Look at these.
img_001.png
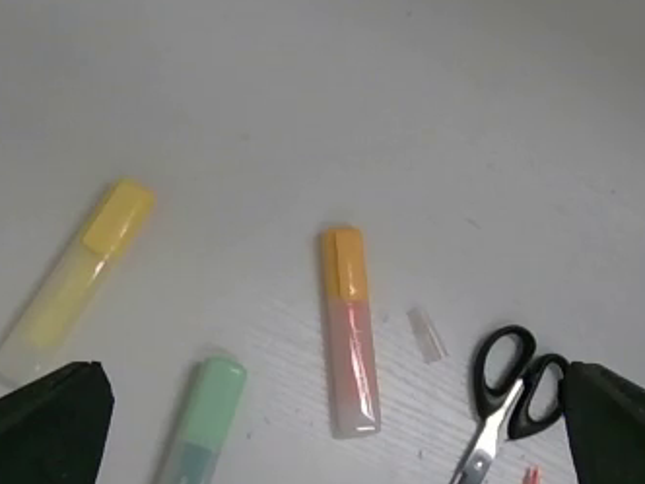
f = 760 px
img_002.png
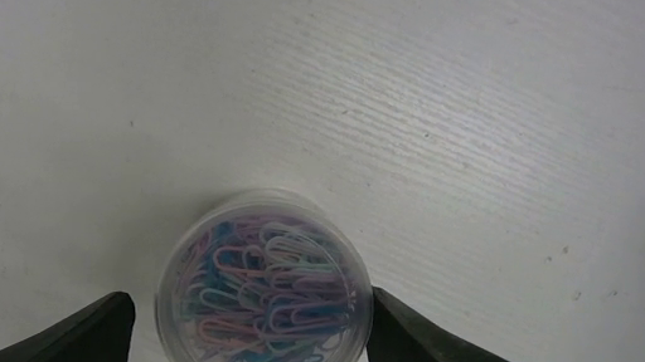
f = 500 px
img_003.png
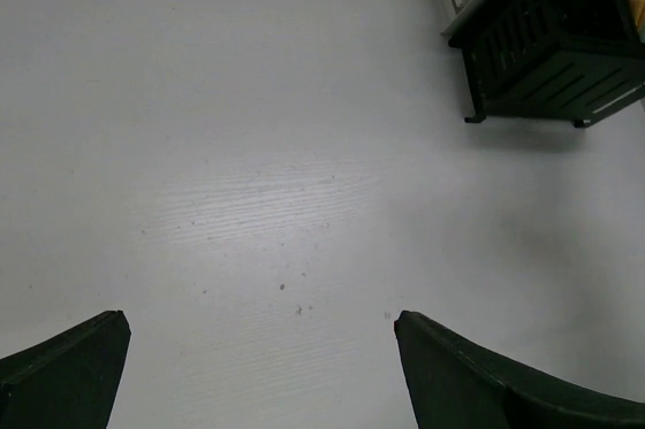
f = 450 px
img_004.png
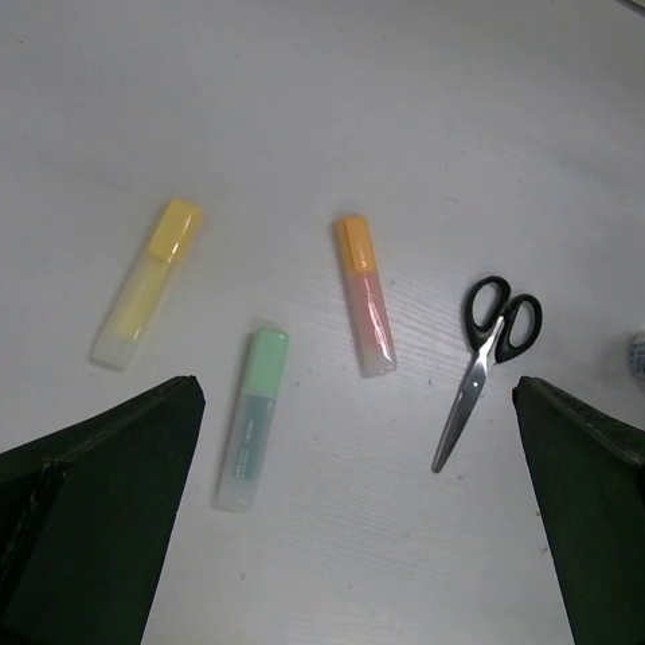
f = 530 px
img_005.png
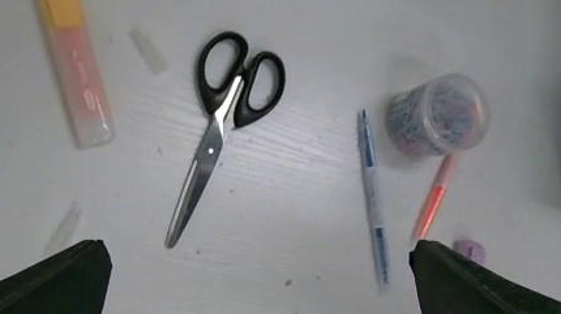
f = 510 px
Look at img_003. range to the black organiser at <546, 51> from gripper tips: 0.43 meters
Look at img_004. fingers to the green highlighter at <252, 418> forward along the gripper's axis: 0.09 meters
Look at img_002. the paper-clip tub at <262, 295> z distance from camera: 0.14 meters
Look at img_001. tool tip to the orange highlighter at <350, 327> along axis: 0.17 meters
